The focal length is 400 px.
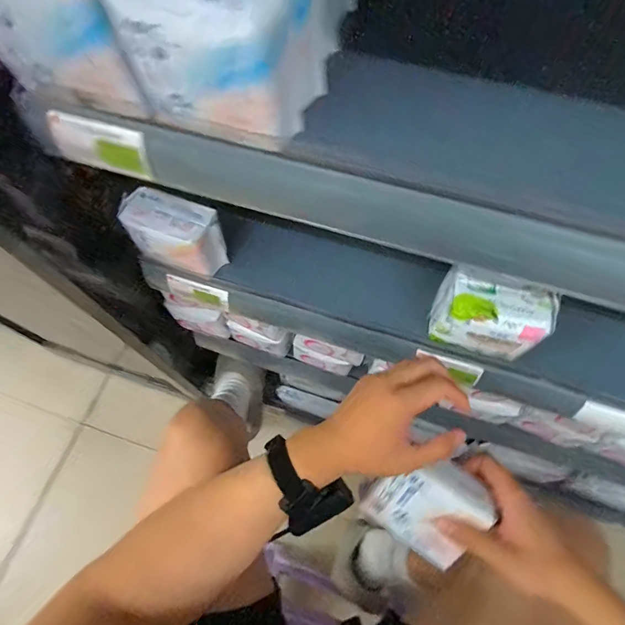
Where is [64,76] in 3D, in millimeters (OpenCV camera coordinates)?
(-168, -160, 268)

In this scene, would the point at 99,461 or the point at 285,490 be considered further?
the point at 99,461

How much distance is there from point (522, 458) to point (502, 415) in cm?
20.1

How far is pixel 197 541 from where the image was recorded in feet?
1.17

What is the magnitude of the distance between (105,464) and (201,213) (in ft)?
3.09

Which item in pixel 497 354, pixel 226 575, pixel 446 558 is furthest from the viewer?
pixel 497 354

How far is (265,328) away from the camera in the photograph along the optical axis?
61.1 centimetres

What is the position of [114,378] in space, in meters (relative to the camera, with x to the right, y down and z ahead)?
(-0.584, 0.194, 1.166)

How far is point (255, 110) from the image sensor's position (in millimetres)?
252

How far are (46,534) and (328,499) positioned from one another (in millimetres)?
963

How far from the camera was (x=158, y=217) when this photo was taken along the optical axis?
18.26 inches

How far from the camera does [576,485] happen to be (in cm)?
78.2

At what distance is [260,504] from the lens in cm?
37.1

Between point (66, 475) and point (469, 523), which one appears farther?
point (66, 475)

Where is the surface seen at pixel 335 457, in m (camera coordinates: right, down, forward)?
(0.022, 0.135, 0.369)

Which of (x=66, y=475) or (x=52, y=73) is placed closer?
(x=52, y=73)

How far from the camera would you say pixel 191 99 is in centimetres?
25.0

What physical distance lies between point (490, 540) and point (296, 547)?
634mm

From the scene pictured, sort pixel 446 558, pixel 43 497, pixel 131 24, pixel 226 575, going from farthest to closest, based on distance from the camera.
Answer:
pixel 43 497, pixel 446 558, pixel 226 575, pixel 131 24

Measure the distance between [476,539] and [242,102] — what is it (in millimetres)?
420

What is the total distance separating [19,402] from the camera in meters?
1.07

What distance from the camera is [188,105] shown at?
10.09 inches

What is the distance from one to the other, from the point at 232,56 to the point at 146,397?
1140 mm
